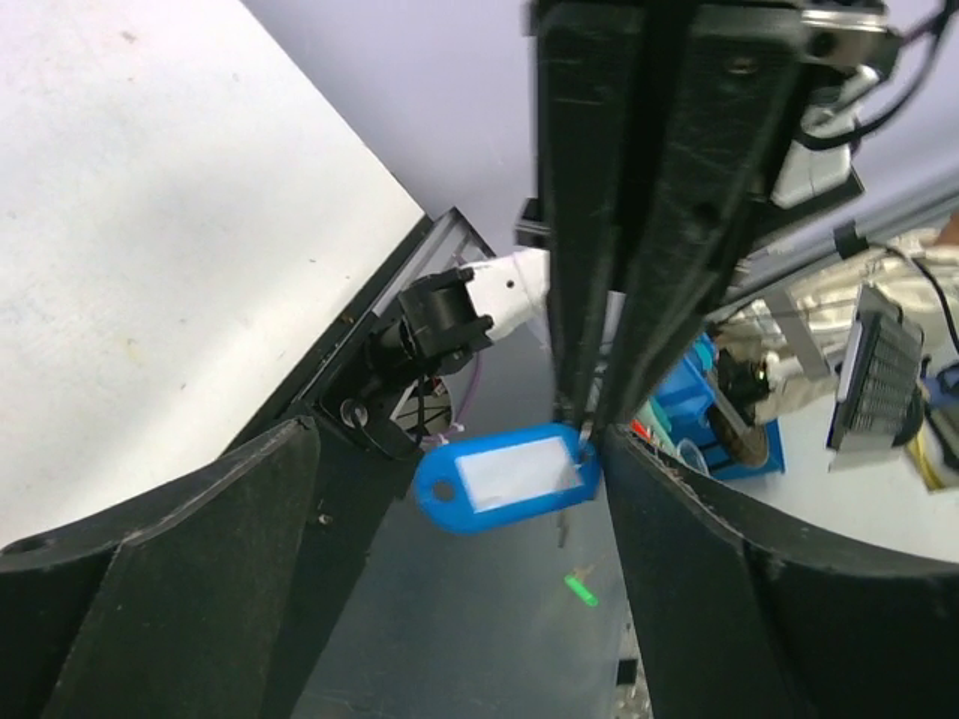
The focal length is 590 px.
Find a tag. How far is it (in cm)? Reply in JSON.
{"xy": [474, 486], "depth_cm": 13.7}
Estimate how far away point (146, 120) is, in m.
0.523
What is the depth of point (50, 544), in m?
0.074
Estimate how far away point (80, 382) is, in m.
0.408
